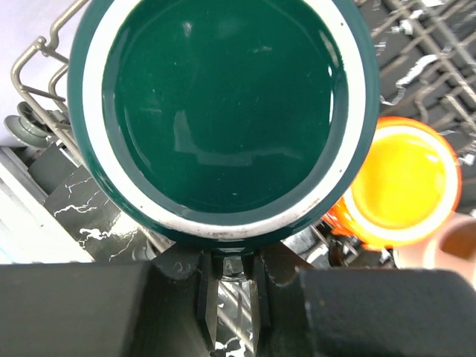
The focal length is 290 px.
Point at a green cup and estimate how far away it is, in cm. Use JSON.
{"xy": [224, 114], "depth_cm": 8.4}
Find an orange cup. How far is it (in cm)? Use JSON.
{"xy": [404, 193], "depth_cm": 18.0}
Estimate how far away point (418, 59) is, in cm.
26.7
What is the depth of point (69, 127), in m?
0.191
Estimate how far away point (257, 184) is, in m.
0.087
